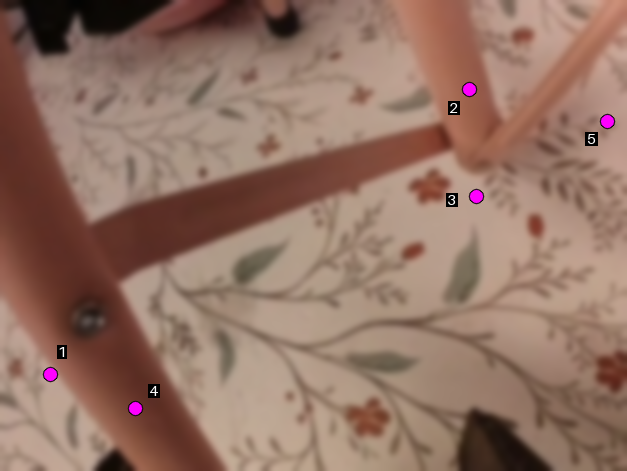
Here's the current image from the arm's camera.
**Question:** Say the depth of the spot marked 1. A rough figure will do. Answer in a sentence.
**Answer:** It's about 26 cm away.

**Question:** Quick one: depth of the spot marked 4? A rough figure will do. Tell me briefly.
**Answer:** 6 cm.

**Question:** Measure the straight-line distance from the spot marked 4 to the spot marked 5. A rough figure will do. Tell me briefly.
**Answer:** About 20 cm apart.

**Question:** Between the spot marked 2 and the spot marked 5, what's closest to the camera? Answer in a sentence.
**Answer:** The spot marked 2 is nearer the lens.

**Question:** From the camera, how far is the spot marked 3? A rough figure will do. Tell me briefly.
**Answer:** Looks like 19 cm.

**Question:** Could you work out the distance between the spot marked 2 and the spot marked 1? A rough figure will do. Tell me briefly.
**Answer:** Best guess: 27 cm.

